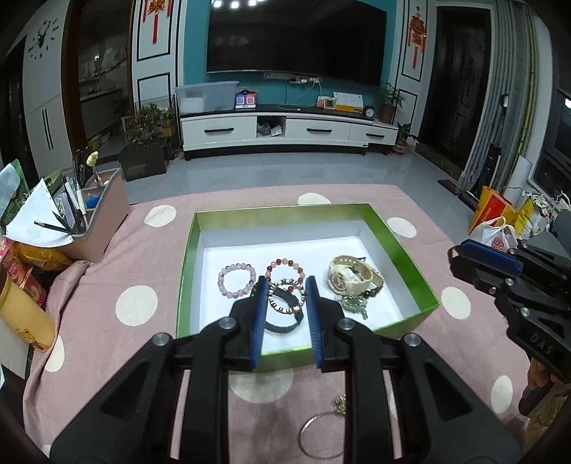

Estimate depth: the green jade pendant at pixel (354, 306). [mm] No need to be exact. 268
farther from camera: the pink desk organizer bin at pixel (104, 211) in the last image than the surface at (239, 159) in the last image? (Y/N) N
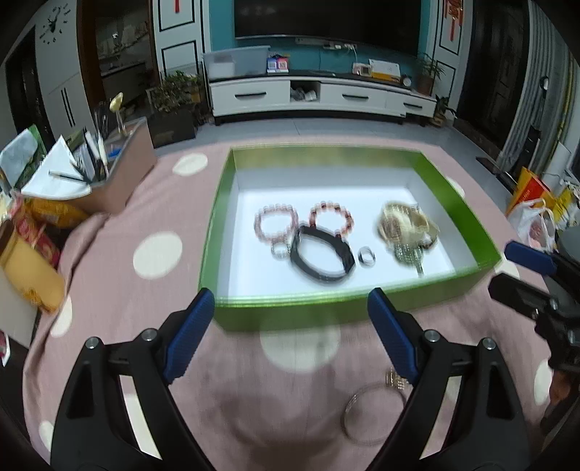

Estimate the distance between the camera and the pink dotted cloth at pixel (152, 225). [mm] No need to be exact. 273
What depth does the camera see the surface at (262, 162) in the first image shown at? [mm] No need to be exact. 1678
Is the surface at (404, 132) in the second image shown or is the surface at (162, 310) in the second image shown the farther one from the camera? surface at (404, 132) in the second image shown
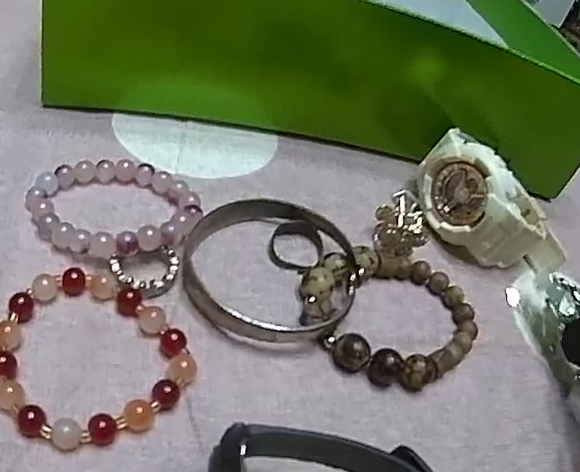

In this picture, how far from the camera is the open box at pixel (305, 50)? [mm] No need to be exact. 220
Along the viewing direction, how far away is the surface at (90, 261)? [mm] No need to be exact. 172
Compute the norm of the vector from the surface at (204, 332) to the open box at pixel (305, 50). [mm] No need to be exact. 124
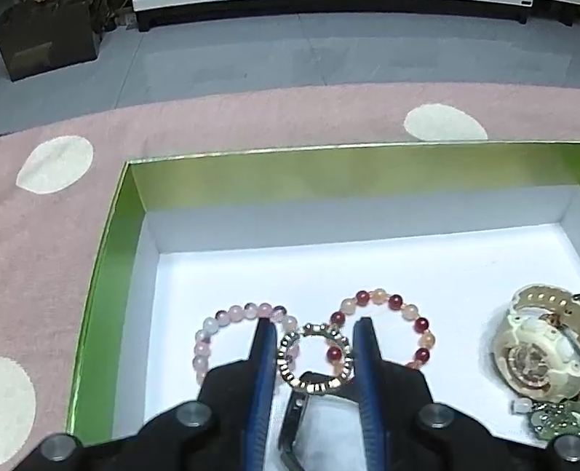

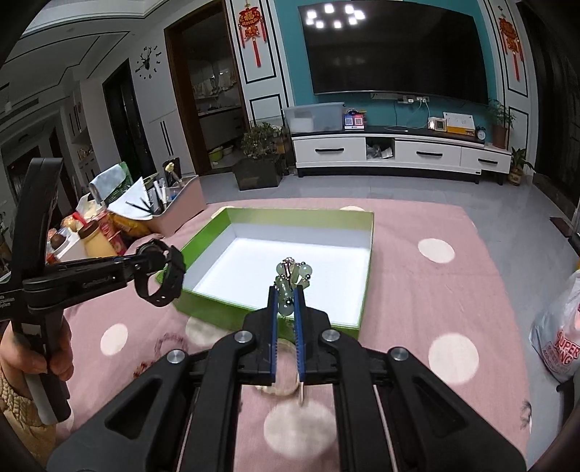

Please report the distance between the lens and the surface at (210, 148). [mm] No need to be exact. 3014
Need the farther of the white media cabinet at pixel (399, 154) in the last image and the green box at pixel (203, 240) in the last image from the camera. white media cabinet
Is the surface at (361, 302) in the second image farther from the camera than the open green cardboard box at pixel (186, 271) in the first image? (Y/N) N
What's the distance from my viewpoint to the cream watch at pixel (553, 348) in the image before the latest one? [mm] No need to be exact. 171
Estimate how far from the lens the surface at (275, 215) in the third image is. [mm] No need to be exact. 207
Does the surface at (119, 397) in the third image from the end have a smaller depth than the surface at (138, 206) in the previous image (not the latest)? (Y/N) Y
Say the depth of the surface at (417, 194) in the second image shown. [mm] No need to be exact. 303
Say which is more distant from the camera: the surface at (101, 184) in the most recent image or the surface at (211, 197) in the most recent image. surface at (211, 197) in the most recent image
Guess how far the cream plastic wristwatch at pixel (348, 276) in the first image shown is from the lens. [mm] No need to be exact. 265
